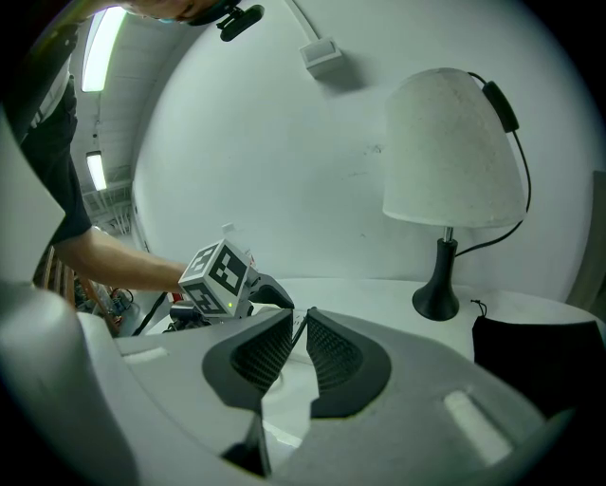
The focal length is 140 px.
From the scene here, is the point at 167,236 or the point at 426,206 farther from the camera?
the point at 167,236

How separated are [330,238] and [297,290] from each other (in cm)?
17.5

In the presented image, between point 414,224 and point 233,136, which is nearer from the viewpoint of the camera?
point 414,224

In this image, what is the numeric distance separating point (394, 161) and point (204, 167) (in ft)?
2.17

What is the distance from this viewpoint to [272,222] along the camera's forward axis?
1.425 feet

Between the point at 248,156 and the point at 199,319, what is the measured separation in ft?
1.54

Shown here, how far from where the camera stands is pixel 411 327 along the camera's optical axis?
0.641ft

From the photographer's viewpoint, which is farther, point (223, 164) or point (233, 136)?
point (223, 164)

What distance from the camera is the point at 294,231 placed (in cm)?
41.2

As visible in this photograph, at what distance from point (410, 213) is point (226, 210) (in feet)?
1.87

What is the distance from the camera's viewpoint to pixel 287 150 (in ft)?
1.08

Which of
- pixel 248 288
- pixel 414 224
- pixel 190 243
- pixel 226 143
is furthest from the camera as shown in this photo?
pixel 190 243

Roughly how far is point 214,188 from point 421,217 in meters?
0.63

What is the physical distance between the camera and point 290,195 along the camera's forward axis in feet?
1.23

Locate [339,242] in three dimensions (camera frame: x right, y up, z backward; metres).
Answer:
(0.096, 0.001, -0.366)

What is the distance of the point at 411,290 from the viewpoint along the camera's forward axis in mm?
273

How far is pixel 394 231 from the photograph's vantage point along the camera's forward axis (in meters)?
0.29

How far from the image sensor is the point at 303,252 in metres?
0.43

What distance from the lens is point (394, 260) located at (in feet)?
1.04

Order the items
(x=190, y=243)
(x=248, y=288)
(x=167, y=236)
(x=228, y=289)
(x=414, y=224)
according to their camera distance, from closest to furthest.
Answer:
(x=228, y=289), (x=248, y=288), (x=414, y=224), (x=190, y=243), (x=167, y=236)

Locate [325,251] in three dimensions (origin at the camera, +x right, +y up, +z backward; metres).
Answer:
(0.063, -0.022, -0.393)

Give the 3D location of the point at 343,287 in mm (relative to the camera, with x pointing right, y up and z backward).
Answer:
(107, -116, -361)

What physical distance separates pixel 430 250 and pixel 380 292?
0.15 meters
